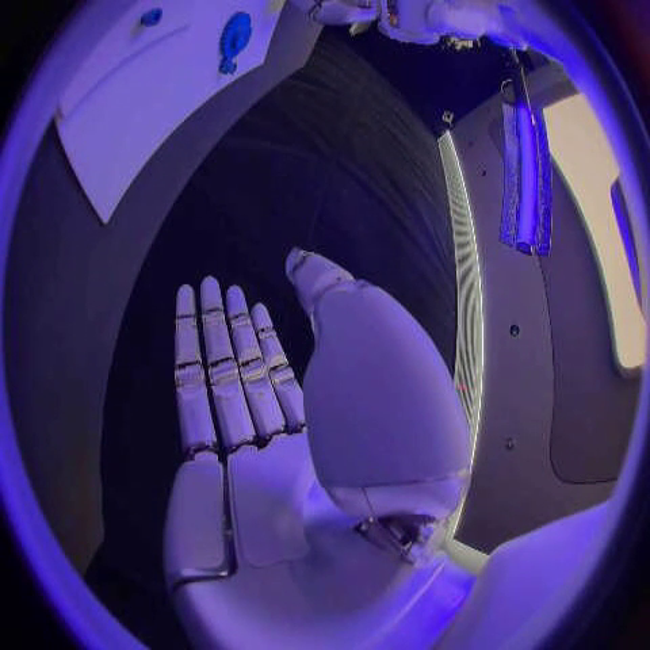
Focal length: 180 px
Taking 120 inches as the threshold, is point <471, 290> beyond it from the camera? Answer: Nope
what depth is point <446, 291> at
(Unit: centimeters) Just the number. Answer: 109.4
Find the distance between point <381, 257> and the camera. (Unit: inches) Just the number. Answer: 33.2
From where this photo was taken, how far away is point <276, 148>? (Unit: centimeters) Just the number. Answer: 65.8
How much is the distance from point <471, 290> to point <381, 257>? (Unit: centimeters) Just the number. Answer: 103.0
